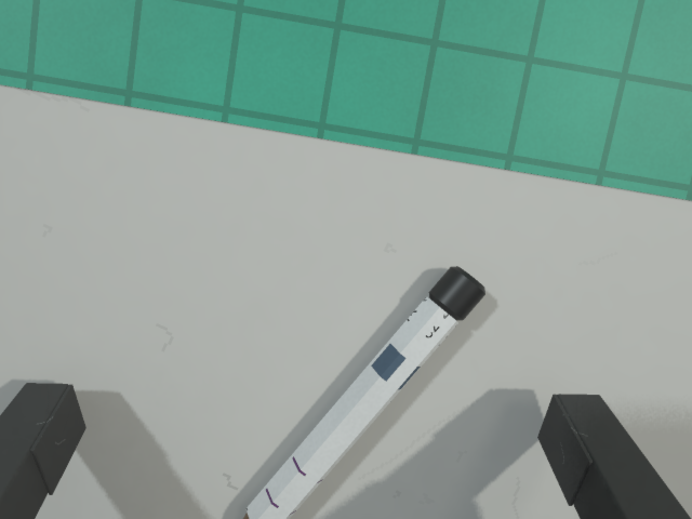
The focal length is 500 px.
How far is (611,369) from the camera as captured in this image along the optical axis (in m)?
0.118

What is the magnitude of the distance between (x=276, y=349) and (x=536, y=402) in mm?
61

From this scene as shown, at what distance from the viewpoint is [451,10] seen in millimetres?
104

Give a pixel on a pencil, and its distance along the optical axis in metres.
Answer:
(369, 395), 0.105 metres

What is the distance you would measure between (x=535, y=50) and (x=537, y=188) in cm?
2.9

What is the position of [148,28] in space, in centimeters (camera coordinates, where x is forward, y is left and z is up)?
(10.0, 4.0, 4.7)

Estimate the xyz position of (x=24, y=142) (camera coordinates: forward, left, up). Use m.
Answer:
(0.101, 0.068, 0.025)

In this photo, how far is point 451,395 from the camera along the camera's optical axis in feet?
0.381

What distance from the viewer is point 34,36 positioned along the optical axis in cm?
9.8

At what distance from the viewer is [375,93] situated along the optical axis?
0.346 ft

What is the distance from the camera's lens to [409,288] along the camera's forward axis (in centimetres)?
11.2

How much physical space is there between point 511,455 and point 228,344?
7.1 cm

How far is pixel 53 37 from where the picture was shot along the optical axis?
0.323 ft

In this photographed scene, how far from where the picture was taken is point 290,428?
0.374ft

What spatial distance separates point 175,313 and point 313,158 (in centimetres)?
4.5
